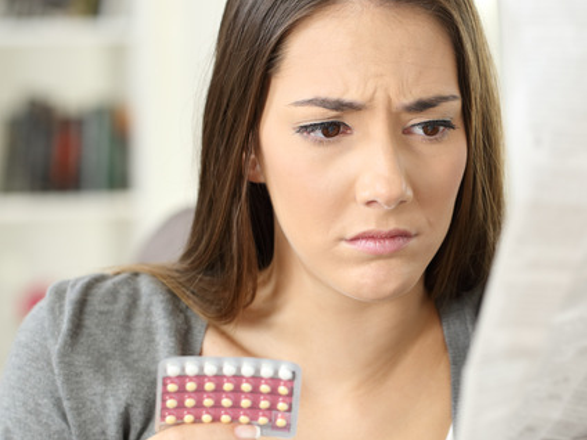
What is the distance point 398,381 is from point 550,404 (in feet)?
1.70

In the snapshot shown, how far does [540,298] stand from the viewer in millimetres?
646

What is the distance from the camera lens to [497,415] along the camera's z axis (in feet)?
2.20

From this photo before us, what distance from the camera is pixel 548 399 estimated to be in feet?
2.39

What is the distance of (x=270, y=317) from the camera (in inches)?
50.3

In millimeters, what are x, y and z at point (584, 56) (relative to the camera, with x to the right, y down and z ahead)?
(180, -101, 625)

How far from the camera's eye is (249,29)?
1.13 metres

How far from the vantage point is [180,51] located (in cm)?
306

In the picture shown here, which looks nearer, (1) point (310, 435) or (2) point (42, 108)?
(1) point (310, 435)

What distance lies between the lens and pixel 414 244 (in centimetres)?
102

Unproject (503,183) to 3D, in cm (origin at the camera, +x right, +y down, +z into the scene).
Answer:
(26, -5, 129)

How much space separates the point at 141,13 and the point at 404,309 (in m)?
2.05

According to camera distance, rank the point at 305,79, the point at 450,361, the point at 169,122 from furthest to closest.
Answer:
the point at 169,122, the point at 450,361, the point at 305,79

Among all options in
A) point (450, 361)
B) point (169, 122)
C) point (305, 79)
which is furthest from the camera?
point (169, 122)

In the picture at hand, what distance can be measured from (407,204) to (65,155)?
2309mm

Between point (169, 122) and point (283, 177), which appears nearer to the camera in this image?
point (283, 177)

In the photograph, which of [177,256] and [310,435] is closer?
[310,435]

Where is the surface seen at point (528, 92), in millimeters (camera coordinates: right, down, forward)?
(143, -78, 620)

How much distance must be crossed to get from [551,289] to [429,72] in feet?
1.40

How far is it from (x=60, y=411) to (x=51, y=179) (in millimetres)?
2112

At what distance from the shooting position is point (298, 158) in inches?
40.8

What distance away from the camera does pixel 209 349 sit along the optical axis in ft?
4.08

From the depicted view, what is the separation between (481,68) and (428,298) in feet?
1.05
